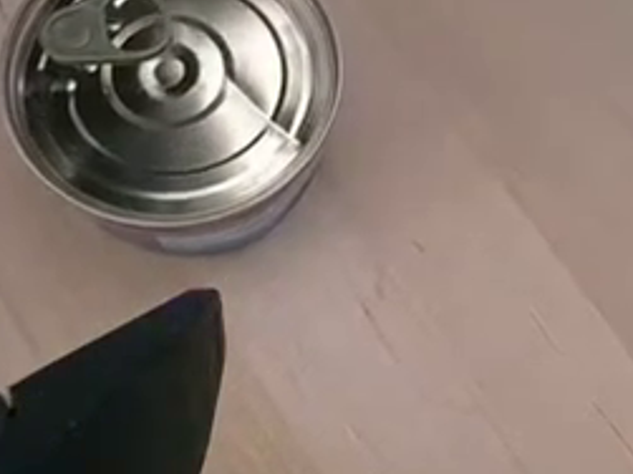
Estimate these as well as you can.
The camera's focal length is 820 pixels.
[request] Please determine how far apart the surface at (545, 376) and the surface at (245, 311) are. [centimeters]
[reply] I'd say 9 cm.
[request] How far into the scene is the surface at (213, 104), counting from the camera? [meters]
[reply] That's 0.21 m.
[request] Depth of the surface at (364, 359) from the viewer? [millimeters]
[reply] 237 mm from the camera.
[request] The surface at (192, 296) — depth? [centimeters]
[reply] 10 cm.
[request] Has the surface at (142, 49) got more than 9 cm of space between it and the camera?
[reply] Yes.
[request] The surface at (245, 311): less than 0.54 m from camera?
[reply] Yes.
